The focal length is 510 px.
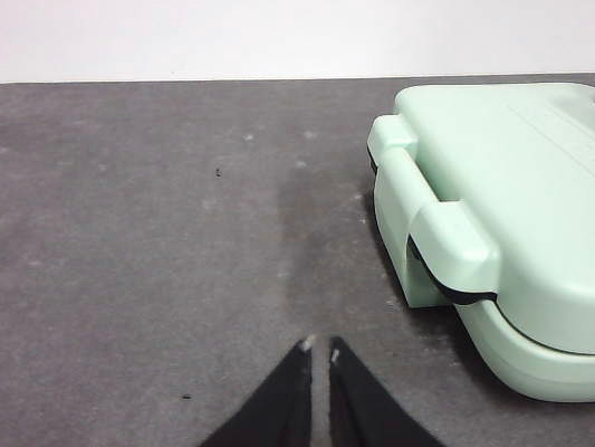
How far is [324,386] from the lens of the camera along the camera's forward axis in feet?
0.848

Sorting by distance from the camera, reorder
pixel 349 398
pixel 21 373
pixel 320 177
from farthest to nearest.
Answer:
pixel 320 177, pixel 21 373, pixel 349 398

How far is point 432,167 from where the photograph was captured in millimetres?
301

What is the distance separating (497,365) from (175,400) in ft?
0.509

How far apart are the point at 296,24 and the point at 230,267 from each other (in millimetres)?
438

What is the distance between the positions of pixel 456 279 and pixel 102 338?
7.69 inches

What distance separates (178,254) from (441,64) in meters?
0.519

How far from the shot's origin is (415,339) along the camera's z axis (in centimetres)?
28.6

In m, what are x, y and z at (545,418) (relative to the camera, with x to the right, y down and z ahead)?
(0.120, 0.094, 0.239)

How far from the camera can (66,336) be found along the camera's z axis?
29.0cm

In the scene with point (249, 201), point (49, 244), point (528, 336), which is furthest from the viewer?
point (249, 201)

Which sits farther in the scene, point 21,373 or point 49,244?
point 49,244

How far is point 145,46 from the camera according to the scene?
66.8cm

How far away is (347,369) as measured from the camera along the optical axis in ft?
0.329

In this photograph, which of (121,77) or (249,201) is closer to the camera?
(249,201)

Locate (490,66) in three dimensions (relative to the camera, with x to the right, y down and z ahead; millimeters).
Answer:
(276, -225, 720)

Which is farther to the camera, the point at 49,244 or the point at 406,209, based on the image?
the point at 49,244

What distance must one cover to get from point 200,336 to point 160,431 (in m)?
0.061

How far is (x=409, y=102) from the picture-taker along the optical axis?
1.192 feet

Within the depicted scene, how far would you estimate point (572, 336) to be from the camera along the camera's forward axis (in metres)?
0.200

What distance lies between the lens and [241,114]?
0.587 metres

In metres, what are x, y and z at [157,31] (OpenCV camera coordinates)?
(-0.177, -0.243, 0.661)

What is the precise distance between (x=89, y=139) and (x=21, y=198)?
121mm
